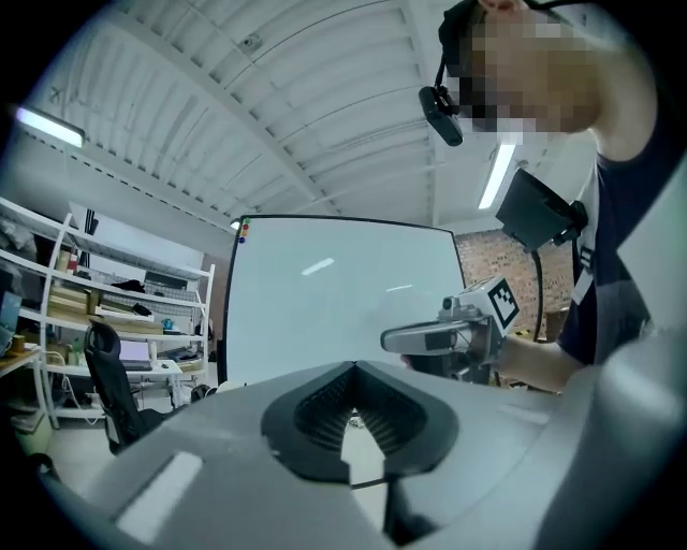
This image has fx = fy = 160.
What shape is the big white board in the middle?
Roughly rectangular

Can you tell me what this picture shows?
It is a wide-angle view from a gripper in a workshop-like room, with a person on the right holding another handheld device near a large whiteboard.

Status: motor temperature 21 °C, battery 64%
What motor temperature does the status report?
The motor temperature is reported as 21 °C.

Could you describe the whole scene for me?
A dark gripper opening sits at the bottom centre, facing a large blank board under a white ribbed ceiling with bright lights. On the left are white shelves filled with assorted items and a black office chair. On the right, a person with a blurred face and head-mounted gear holds a device bearing a black-and-white square tag.

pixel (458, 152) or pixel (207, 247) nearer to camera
pixel (458, 152)

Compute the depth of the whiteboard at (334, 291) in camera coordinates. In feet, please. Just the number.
2.2

